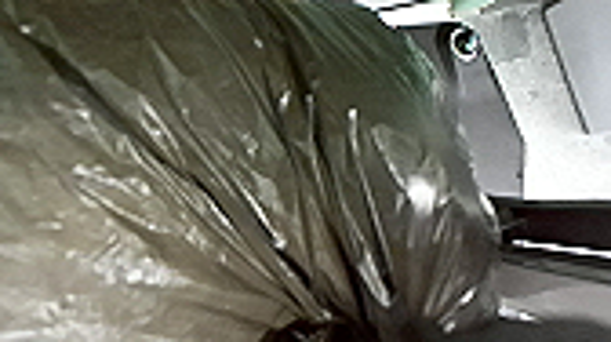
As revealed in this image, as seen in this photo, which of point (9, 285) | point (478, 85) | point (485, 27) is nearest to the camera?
point (9, 285)

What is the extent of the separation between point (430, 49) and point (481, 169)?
8.61 inches

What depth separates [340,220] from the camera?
0.133m

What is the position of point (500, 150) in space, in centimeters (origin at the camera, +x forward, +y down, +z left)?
(56.9, -3.5, -33.6)

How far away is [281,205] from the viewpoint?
0.129 meters

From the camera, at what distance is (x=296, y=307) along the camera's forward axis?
0.134m

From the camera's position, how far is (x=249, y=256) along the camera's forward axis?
0.423 feet

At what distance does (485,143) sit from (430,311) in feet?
1.643

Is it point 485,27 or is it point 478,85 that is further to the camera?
point 485,27

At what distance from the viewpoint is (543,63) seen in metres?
1.052

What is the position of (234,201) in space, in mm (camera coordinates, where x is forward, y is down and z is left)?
(128, 12, 27)

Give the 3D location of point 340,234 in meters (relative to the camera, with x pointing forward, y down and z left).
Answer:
(0.134, 0.026, -0.014)

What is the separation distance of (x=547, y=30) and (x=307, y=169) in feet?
4.239

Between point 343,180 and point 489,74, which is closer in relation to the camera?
point 343,180

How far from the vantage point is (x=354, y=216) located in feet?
0.438

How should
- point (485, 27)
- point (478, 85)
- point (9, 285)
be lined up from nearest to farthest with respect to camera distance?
1. point (9, 285)
2. point (478, 85)
3. point (485, 27)

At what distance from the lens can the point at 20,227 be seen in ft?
0.377

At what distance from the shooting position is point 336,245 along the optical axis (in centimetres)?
15.9

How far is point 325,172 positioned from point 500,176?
52.6 cm

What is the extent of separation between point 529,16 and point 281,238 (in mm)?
1279

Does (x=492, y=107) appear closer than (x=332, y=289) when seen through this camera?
No

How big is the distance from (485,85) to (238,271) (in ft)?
1.918

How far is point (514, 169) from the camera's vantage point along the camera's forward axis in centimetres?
55.9
